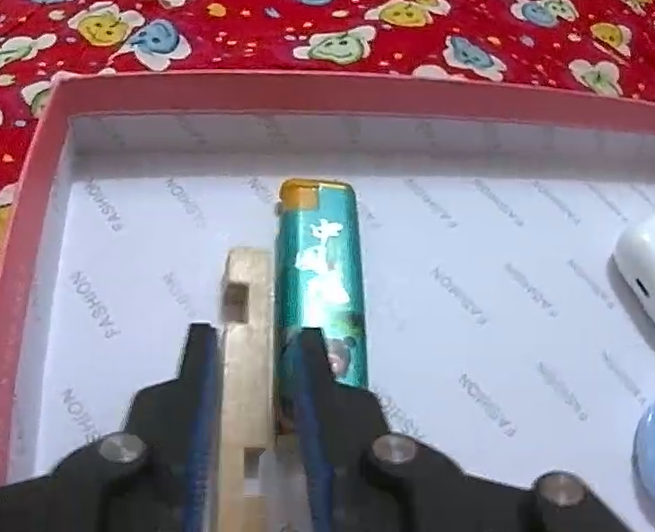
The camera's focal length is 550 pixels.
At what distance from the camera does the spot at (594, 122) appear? 0.193 m.
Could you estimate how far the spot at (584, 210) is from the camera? 0.195 m.
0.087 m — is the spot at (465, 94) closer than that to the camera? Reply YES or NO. NO.
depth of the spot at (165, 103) 0.158 m.
